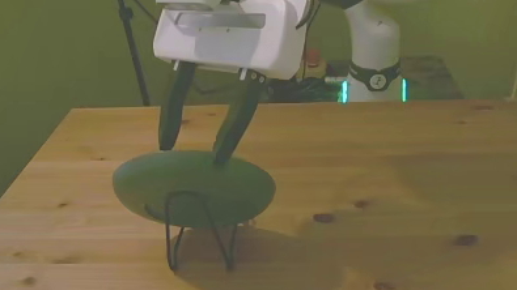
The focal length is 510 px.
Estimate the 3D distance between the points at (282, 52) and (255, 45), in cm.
3.3
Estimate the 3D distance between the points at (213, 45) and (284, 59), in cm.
9.2
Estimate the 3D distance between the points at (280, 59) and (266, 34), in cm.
3.2
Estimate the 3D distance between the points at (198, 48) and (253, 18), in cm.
7.4
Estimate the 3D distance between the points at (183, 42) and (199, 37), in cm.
2.4
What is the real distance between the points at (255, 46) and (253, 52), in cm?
0.7
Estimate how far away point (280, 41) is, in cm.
47.1
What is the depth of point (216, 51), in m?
0.520
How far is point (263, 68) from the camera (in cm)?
48.2
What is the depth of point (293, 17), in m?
0.480
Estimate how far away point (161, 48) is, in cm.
57.7
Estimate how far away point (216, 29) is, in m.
0.528
